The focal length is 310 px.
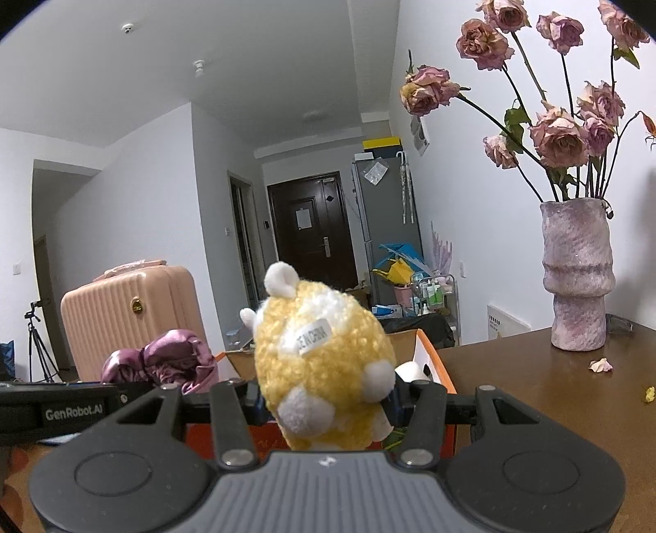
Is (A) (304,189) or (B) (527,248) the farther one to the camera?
(A) (304,189)

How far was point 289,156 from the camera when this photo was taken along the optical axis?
4539 millimetres

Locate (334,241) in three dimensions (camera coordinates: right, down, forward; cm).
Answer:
(8.6, -86.2, 476.1)

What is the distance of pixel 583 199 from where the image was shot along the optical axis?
1.021 ft

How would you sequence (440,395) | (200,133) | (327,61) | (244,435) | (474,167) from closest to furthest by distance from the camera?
(244,435)
(440,395)
(474,167)
(327,61)
(200,133)

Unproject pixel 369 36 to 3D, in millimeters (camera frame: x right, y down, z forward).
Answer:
(322, -2053, 1743)

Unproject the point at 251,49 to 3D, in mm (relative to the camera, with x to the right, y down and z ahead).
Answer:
(-642, -2036, 1850)

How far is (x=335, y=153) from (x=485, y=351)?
182.59 inches

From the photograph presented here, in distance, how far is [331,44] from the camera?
1955mm

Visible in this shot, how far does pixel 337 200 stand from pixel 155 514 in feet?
16.000

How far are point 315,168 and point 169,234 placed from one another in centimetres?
273.3

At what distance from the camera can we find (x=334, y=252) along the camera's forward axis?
4.787 metres

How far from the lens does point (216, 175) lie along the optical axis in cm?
300.1

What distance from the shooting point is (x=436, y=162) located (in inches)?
70.13

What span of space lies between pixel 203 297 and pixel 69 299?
2.365 meters

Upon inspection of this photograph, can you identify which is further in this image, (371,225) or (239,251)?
(239,251)

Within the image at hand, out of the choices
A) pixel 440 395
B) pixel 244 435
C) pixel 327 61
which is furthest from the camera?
pixel 327 61

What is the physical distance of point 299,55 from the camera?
6.805 ft

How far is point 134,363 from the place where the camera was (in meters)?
0.167

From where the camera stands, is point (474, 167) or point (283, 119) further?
point (283, 119)

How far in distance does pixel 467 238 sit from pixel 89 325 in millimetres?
1657

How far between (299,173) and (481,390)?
496.5 centimetres

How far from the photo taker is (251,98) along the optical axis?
8.913 feet
